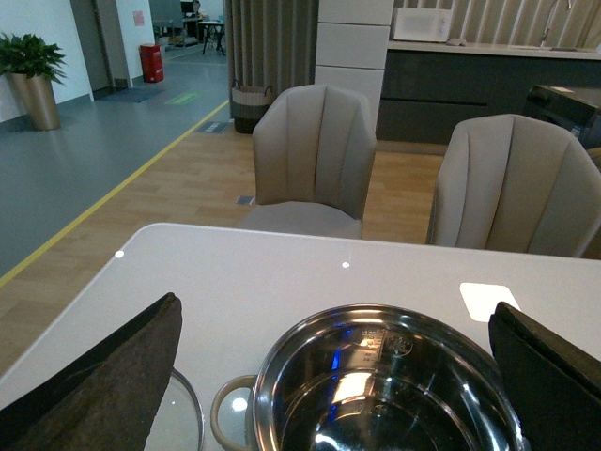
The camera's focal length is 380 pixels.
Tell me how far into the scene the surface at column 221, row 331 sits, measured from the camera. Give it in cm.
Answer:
I'd estimate 57.4 centimetres.
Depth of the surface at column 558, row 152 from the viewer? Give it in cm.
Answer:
It's roughly 109.5 centimetres from the lens.
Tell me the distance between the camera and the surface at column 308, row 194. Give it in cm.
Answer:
Looks like 162.7 centimetres.
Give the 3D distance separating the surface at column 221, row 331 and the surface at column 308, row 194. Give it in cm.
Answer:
110.9 centimetres or so.
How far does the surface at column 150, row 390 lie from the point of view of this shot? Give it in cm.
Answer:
The surface at column 150, row 390 sits about 8.4 centimetres away.
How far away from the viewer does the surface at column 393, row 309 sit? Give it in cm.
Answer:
Close to 40.9 centimetres.
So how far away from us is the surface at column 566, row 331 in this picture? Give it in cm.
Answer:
I'd estimate 59.7 centimetres.
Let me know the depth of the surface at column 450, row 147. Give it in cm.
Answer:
Looks like 112.4 centimetres.
